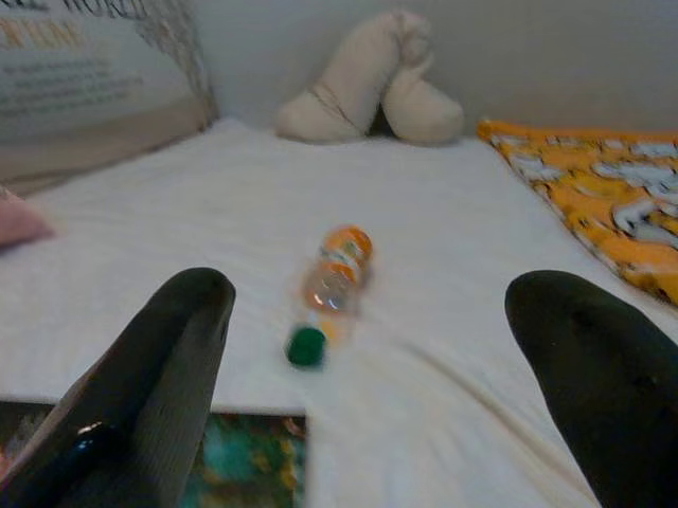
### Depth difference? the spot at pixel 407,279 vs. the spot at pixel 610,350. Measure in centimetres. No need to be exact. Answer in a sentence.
The depth of the spot at pixel 407,279 exceeds that of the spot at pixel 610,350 by 40cm.

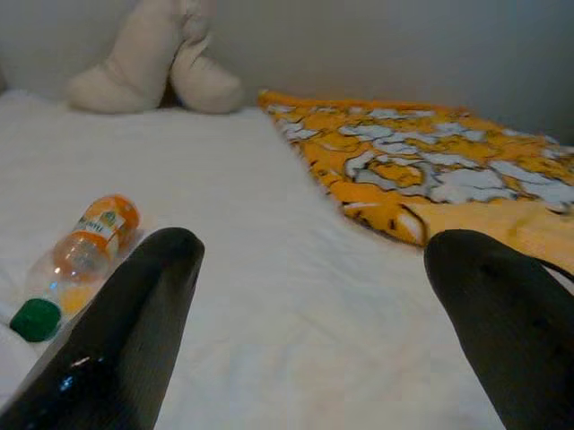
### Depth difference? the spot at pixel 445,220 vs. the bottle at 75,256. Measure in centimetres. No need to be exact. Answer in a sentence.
The depth of the spot at pixel 445,220 exceeds that of the bottle at 75,256 by 10cm.

